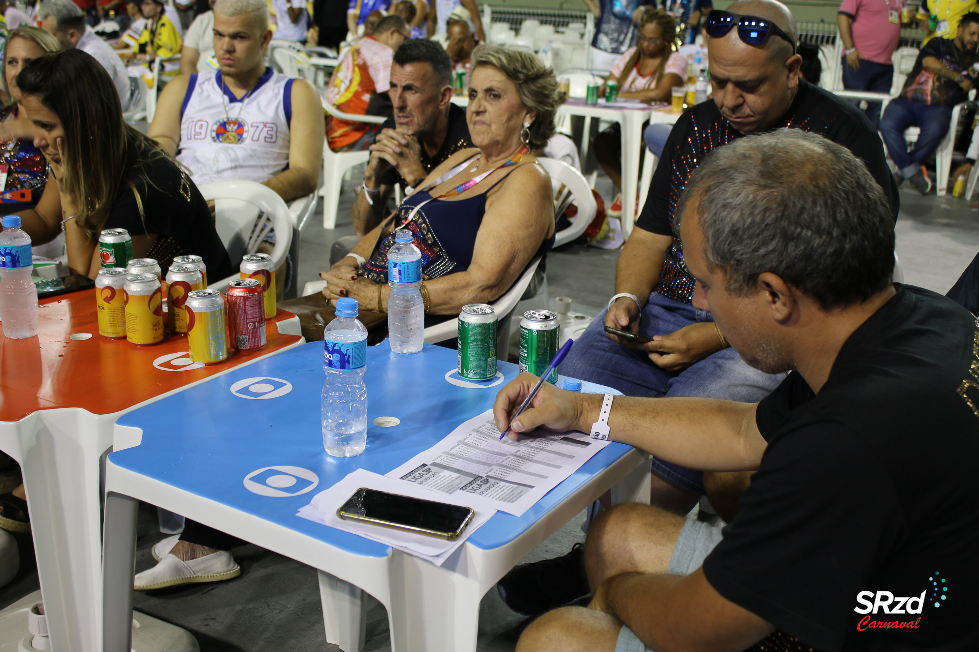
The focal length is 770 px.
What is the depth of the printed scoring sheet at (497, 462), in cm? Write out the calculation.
Opposite edges: (387, 474), (608, 441)
Real size: about 37.5 cm
Size in pixels = sqrt((608 - 387)^2 + (474 - 441)^2) = 223 px
Depth = focal length * real size / size in pixels = 770 * 37.5 / 223 = 129.5 cm
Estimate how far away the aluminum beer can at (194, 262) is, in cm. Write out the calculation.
Opposite edges: (174, 257), (207, 286)
Real size: about 10.3 cm
Size in pixels = sqrt((207 - 174)^2 + (286 - 257)^2) = 44 px
Depth = focal length * real size / size in pixels = 770 * 10.3 / 44 = 180.3 cm
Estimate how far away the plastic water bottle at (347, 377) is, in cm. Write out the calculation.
Opposite edges: (344, 297), (344, 457)
Real size: about 28.2 cm
Size in pixels = 457 - 297 = 160 px
Depth = focal length * real size / size in pixels = 770 * 28.2 / 160 = 135.7 cm
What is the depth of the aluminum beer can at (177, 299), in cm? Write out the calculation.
Opposite edges: (183, 264), (183, 333)
Real size: about 15.9 cm
Size in pixels = 333 - 264 = 69 px
Depth = focal length * real size / size in pixels = 770 * 15.9 / 69 = 177.4 cm
